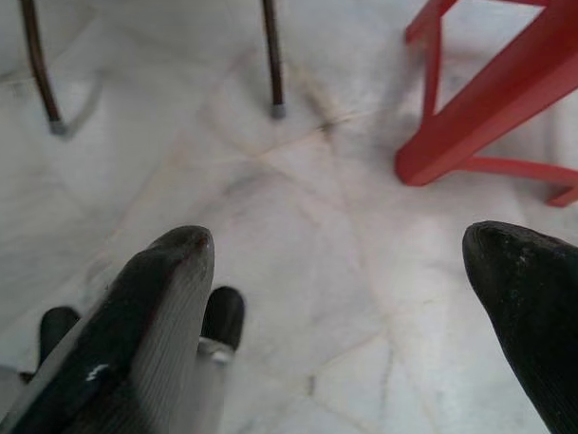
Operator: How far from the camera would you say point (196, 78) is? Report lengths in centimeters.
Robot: 76.3 cm or so.
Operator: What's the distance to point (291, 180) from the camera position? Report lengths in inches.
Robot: It's 27.6 in away.
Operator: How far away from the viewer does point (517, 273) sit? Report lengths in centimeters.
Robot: I'd say 7.8 cm.
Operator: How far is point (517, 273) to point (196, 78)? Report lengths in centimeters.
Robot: approx 77.9 cm
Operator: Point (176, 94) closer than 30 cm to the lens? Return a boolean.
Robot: false
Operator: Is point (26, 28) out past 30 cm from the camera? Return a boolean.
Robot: true
